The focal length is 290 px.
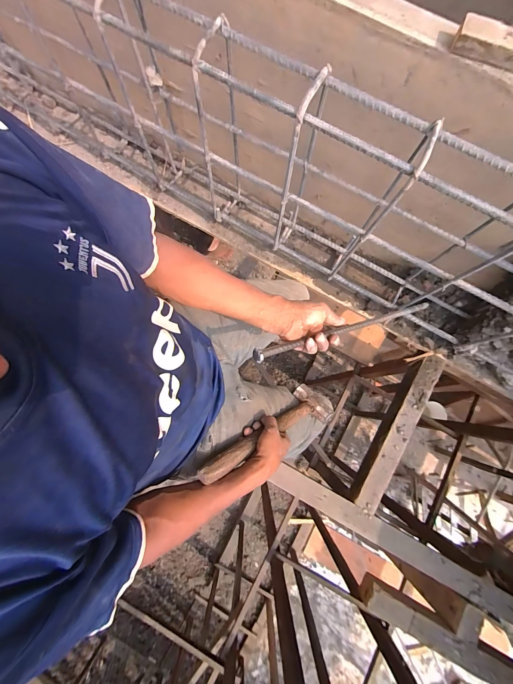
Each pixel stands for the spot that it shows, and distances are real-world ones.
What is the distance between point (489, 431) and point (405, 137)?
1.549 m

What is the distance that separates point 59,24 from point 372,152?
70.6cm

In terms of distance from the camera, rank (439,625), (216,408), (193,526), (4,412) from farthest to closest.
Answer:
1. (439,625)
2. (216,408)
3. (193,526)
4. (4,412)

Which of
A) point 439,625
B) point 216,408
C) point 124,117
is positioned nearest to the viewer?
point 216,408

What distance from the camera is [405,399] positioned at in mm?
679

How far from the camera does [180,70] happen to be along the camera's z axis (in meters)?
0.562

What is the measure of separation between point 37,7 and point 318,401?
38.96 inches

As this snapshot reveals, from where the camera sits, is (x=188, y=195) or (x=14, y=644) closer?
(x=14, y=644)

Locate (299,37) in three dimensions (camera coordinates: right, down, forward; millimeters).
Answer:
(60, -425, 399)

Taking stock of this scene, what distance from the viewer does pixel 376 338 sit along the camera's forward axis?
173.4cm

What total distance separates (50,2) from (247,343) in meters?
0.766

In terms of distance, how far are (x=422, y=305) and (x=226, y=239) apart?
1.635 ft

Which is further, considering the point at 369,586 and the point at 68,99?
the point at 68,99

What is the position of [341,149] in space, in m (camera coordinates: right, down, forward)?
(0.158, -0.357, 0.530)

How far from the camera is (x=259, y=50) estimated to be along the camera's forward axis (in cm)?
39.4

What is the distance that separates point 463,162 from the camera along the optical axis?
17.20 inches

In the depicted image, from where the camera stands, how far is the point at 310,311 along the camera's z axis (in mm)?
457

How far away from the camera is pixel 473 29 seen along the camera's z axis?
32.6 centimetres

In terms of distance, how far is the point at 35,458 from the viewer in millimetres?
179

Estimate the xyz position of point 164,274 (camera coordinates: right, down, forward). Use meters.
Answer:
(-0.136, -0.100, 0.422)

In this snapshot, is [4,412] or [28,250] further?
[28,250]

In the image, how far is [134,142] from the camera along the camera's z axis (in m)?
0.737

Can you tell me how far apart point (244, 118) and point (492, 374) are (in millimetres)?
776
